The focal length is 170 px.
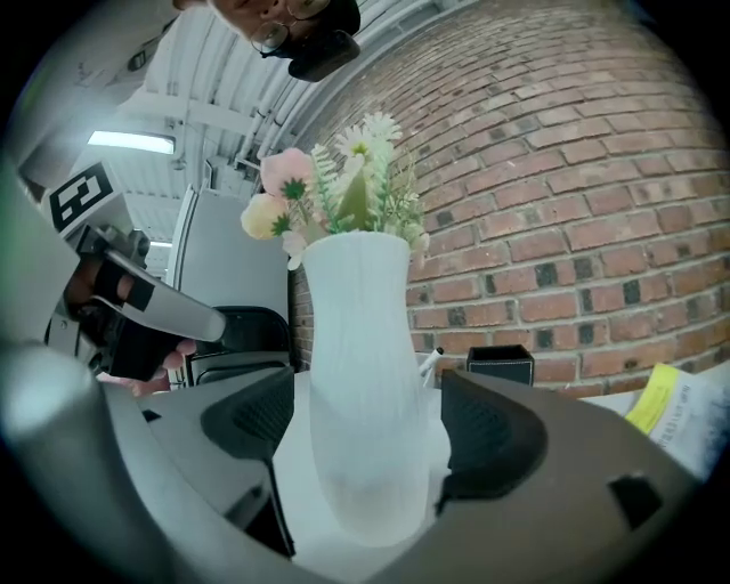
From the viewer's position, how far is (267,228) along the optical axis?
0.373ft

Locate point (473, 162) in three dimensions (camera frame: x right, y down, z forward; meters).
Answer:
(0.261, -0.305, 0.317)

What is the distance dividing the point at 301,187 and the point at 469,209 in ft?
1.22

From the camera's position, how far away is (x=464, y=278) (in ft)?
1.13

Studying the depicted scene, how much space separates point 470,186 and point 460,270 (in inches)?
8.00

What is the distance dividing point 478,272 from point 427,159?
1.147 feet

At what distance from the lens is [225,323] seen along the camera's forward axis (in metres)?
0.11

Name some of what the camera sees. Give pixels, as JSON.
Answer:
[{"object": "white vase", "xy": [358, 375]}]

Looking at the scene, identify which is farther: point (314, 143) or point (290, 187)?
point (314, 143)

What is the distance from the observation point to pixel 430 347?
388 millimetres

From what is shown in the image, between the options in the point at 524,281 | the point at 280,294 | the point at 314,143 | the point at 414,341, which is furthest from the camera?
the point at 314,143

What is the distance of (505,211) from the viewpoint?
10.99 inches

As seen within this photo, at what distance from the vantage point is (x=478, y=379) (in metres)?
0.06

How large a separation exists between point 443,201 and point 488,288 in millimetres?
235

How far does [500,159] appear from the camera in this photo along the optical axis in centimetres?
27.3

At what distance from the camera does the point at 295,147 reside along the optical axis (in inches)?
49.14

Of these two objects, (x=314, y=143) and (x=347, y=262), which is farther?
(x=314, y=143)

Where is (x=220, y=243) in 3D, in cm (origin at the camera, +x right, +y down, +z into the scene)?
(-63.7, -20.2, 61.3)
